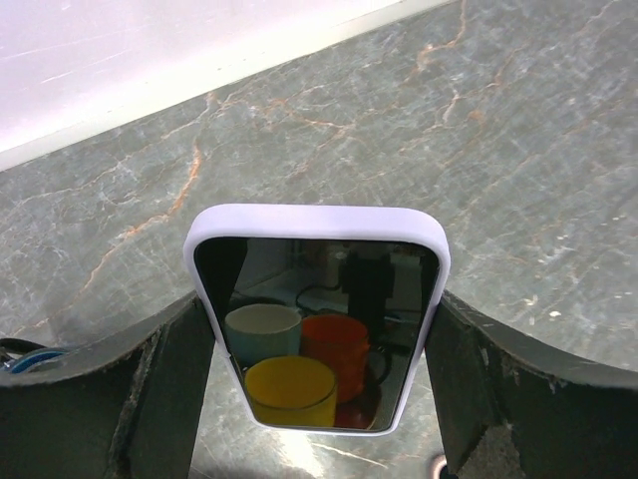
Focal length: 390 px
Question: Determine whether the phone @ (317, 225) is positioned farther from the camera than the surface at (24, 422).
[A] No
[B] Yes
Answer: B

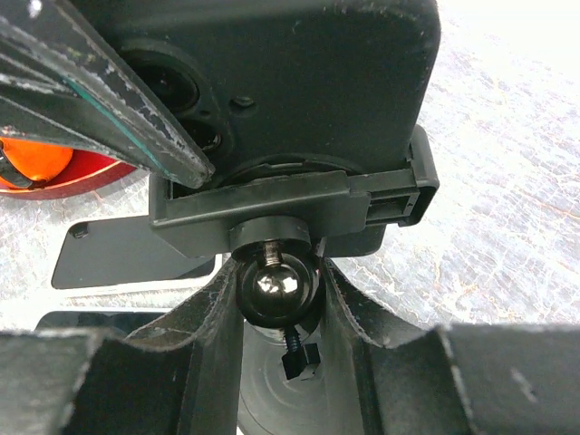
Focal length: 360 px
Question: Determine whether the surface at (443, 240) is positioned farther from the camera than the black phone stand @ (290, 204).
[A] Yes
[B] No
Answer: A

